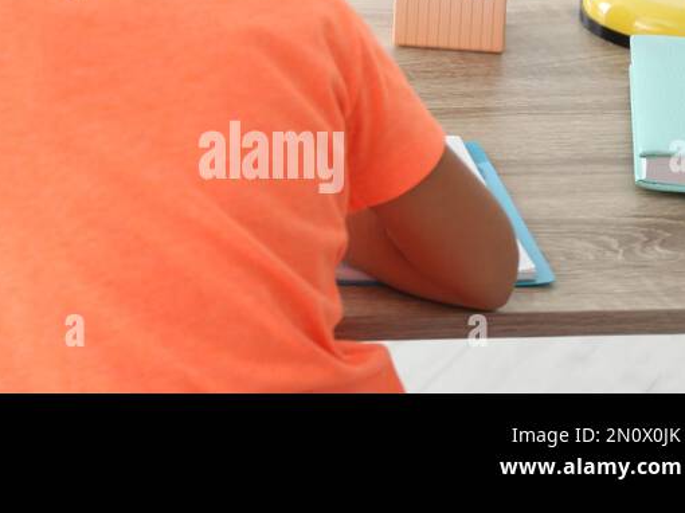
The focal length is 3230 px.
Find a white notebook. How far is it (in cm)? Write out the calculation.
Position in the image: (469, 160)
Edge pixels: (336, 273), (485, 181)
Size in pixels = √((485 − 336)² + (273 − 181)²) = 175 px
Actual size ≈ 10.5 cm
Distance from the camera = focal length × actual size ÷ size in pixels = 3230 × 10.5 ÷ 175 = 193.8 cm
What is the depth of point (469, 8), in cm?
222.8
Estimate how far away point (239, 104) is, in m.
1.792
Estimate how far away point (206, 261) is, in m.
1.784
